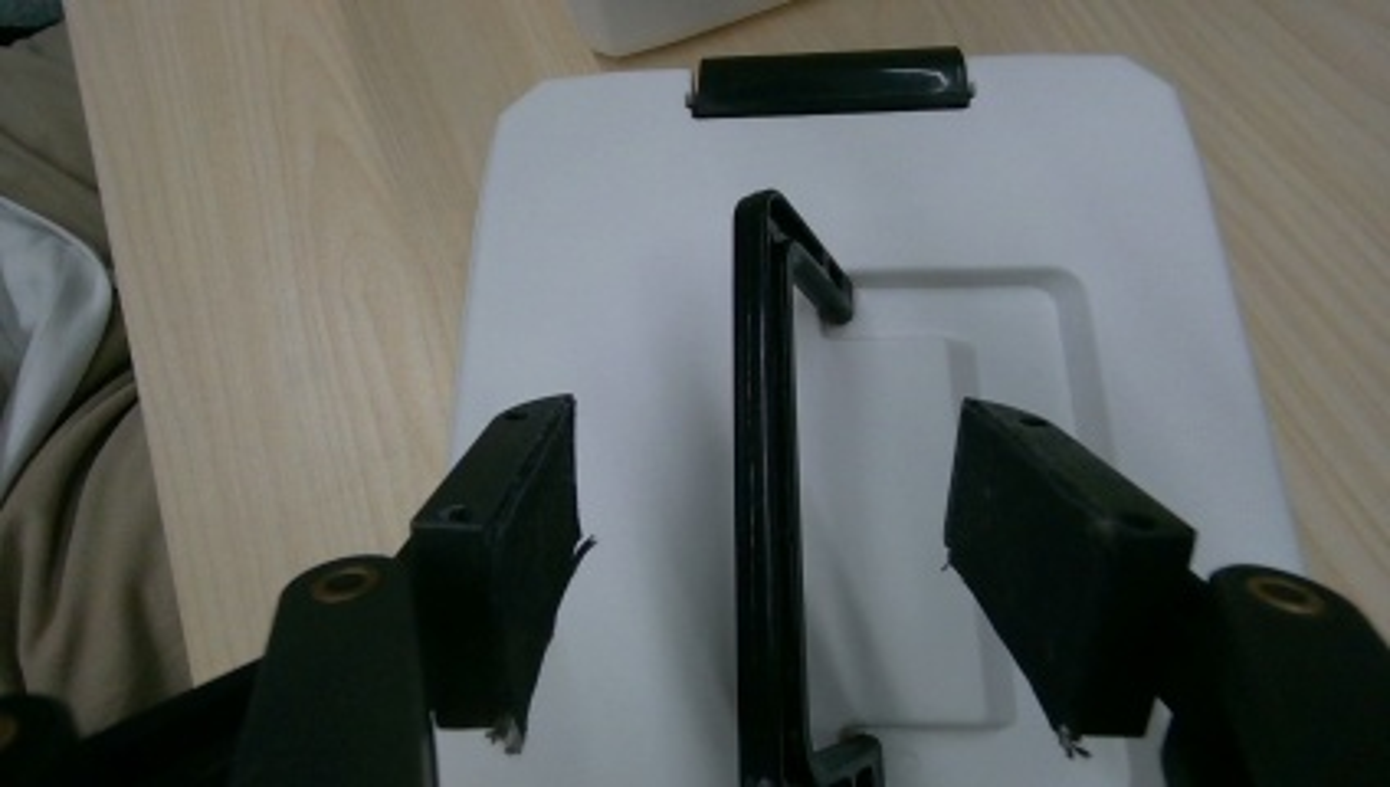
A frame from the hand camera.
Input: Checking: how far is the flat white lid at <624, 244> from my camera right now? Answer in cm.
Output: That's 17.1 cm.
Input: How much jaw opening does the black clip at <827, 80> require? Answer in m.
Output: 0.016 m wide.
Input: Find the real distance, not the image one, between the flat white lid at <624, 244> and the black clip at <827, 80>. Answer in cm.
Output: I get 6.7 cm.
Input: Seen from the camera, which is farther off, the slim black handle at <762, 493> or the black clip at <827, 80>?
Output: Looks like the black clip.
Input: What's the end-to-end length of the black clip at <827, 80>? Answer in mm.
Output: About 68 mm, I think.
